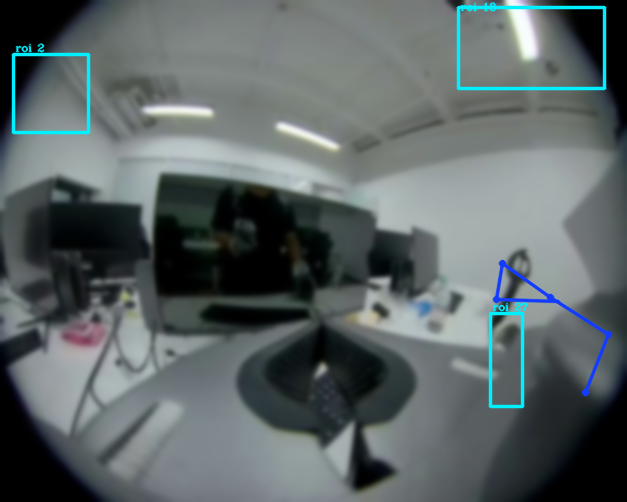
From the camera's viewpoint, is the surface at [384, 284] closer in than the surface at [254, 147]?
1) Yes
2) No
1
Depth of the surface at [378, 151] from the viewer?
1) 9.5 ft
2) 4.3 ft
1
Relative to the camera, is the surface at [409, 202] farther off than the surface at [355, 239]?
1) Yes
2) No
1
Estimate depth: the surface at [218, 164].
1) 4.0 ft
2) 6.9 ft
2
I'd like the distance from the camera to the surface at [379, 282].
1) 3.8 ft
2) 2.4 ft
1
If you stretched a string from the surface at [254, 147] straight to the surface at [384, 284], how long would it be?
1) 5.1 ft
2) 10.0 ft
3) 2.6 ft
2
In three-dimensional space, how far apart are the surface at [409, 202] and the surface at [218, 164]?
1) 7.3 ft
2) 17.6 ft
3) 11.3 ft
3
